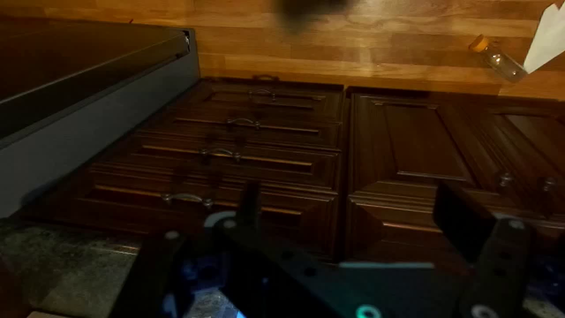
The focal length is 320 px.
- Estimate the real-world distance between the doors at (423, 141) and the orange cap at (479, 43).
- ~51.2 cm
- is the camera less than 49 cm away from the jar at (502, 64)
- No.
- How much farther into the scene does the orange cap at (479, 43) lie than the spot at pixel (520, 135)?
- The gap is 22.5 cm.
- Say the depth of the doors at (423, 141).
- It's about 80.1 cm away.
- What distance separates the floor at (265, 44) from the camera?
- Estimated at 119.5 cm.
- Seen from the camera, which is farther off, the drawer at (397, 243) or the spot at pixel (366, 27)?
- The spot at pixel (366, 27), it's more distant.
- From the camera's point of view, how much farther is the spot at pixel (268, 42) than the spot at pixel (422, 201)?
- It's 60.1 cm deeper.
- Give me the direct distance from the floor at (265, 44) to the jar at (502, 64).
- Best guess: 80.6 cm.
